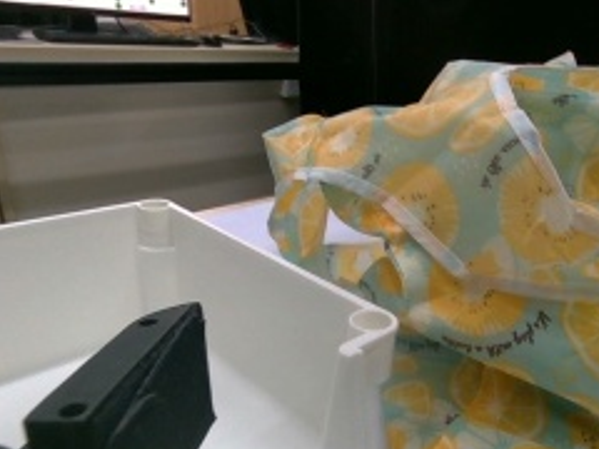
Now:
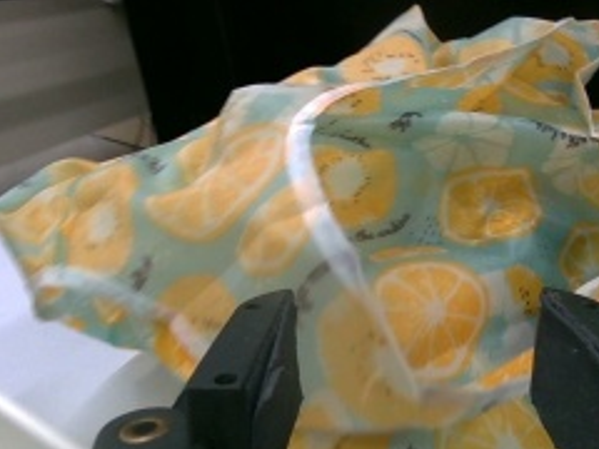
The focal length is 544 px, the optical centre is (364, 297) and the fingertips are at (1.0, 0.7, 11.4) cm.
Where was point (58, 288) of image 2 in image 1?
[305, 180]
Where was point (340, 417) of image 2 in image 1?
[505, 259]
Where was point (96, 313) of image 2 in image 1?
[327, 199]
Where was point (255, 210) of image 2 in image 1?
[468, 112]
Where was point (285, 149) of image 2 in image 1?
[489, 84]
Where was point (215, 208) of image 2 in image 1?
[439, 114]
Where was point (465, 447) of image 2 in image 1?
[584, 323]
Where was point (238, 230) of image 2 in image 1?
[453, 126]
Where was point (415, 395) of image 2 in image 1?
[568, 223]
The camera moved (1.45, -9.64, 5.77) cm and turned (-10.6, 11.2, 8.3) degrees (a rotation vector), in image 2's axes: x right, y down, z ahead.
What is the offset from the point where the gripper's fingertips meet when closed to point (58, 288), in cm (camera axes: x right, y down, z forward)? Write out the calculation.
Same point in image 1: (305, 180)
Lens distortion: small
Corrected for the turn = (305, 180) rotated by (10.6, -11.2, -8.3) degrees = (160, 80)
Disparity in y = 80 − 288 = -208 px
Pixels from centre = 80 − 297 = -217 px
Depth = (focal length × move down − pixels from centre × move ahead) / disparity = (544 × (-9.64) − (-217) × 5.77) / (-208) = (-5244.16 − (-1252.09)) / (-208) = -3992.07 / (-208) = 19.2 cm
Right of the camera = (x − centre x) × depth / focal length = (58 − 364) × 19.2 / 544 = -10.8 cm
Down from the camera = (y − centre y) × depth / focal length = (288 − 297) × 19.2 / 544 = -0.3 cm
Offset = (right, down, depth) − fingertips = (-10.8, -0.3, 19.2) − (1.0, 0.7, 11.4) = (-11.8, -1.0, 7.8) cm
Between the fingers? no
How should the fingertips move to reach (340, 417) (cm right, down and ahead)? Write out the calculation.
Same point in image 1: (505, 259)
Lens distortion: small
Corrected for the turn = (505, 259) rotated by (10.6, -11.2, -8.3) degrees = (384, 145)
Disparity in y = 145 − 417 = -272 px
Pixels from centre = 145 − 297 = -152 px
Depth = (focal length × move down − pixels from centre × move ahead) / disparity = (544 × (-9.64) − (-152) × 5.77) / (-272) = (-5244.16 − (-877.04)) / (-272) = -4367.12 / (-272) = 16.1 cm
Right of the camera = (x − centre x) × depth / focal length = (340 − 364) × 16.1 / 544 = -0.7 cm
Down from the camera = (y − centre y) × depth / focal length = (417 − 297) × 16.1 / 544 = 3.6 cm
Offset = (right, down, depth) − fingertips = (-0.7, 3.6, 16.1) − (1.0, 0.7, 11.4) = (-1.7, 2.9, 4.7) cm
Between the fingers? no
